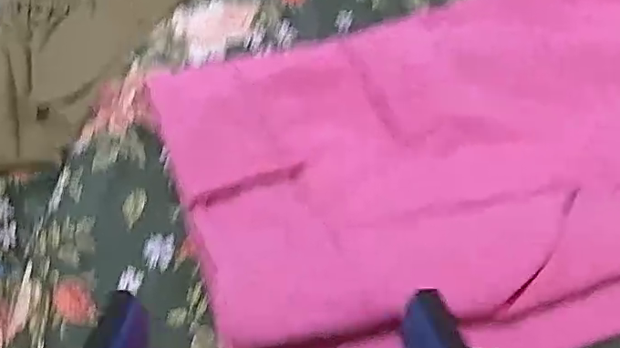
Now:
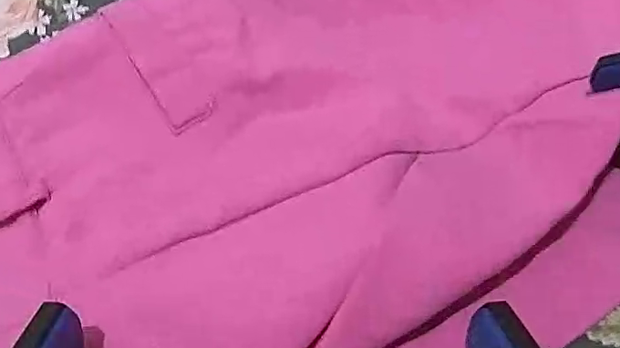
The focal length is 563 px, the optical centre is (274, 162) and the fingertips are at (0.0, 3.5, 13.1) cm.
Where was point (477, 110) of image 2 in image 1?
[610, 175]
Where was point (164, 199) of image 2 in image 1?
[398, 187]
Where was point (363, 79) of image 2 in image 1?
[533, 135]
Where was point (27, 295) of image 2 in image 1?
[288, 235]
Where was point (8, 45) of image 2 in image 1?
[225, 45]
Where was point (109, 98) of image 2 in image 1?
[348, 107]
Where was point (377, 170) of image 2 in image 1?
[553, 198]
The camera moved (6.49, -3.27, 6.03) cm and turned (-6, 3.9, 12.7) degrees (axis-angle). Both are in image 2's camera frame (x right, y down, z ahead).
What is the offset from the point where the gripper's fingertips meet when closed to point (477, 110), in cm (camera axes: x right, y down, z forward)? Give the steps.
In image 1: (610, 175)
Lens distortion: too large to triangulate
Estimated depth: about 16.2 cm
Right of the camera: about 6.1 cm
Down from the camera: about -1.6 cm
Offset = (right, down, depth) - fingertips = (6.1, -1.6, 16.2) - (0.0, 3.5, 13.1) = (6.1, -5.1, 3.1) cm
Would the fingertips close on that exact spot? no
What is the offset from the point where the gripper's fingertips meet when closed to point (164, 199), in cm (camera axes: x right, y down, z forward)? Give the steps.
In image 1: (398, 187)
Lens distortion: small
With the camera's turn undone = (398, 187) rotated by (6, -3.9, -12.7) degrees = (355, 105)
Parallax in x = 355 - 164 = 191 px
Pixels from centre = 355 - 274 = 81 px
Depth = (focal length * move right - pixels from centre * move ahead) / parallax = (563 * 6.49 - 81 * 6.03) / 191 = (3653.87 - 488.43) / 191 = 3165.44 / 191 = 16.6 cm
Right of the camera = (x - centre x) * depth / focal length = (164 - 274) * 16.6 / 563 = -3.2 cm
Down from the camera = (y - centre y) * depth / focal length = (199 - 162) * 16.6 / 563 = 1.1 cm
Offset = (right, down, depth) - fingertips = (-3.2, 1.1, 16.6) - (0.0, 3.5, 13.1) = (-3.2, -2.4, 3.5) cm
Would the fingertips close on that exact spot? no
